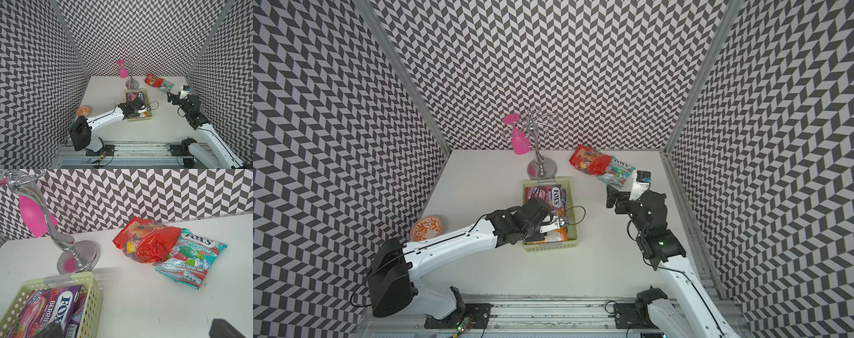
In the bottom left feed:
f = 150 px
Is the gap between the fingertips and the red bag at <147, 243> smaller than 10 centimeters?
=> No.
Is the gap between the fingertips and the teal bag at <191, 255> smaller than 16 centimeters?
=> No.
